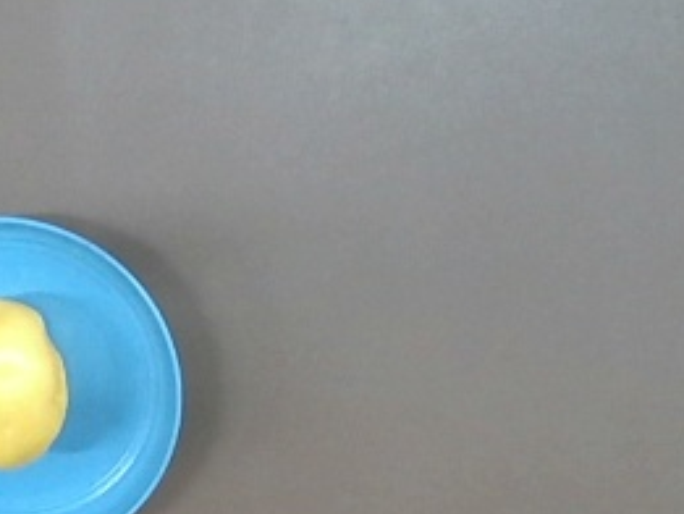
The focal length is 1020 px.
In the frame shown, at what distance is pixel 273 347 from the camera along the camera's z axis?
0.571 meters

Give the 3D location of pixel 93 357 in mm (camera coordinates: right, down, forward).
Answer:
(-139, 56, 556)

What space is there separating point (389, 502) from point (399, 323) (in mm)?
106

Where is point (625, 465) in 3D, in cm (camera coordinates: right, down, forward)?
(16.2, 12.0, 59.9)

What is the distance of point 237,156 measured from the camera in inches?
21.77

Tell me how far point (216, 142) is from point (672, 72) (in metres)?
0.248

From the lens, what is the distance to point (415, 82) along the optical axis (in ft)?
1.822

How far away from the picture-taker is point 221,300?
0.564m

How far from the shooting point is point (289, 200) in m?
0.559

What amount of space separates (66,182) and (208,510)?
20.5cm

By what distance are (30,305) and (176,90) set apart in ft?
0.469

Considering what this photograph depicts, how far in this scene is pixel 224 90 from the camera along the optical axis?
0.547m

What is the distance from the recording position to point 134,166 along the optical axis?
1.800 feet

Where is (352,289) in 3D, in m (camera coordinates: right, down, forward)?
(0.005, 0.018, 0.570)

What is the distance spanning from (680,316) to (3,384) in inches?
14.68

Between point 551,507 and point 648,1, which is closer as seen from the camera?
point 648,1

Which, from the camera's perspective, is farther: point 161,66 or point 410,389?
point 410,389

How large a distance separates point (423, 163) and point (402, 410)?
14.0 centimetres

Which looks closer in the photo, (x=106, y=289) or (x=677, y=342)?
(x=106, y=289)

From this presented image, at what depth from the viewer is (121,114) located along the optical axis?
0.544 m

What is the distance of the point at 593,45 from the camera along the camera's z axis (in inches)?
22.08
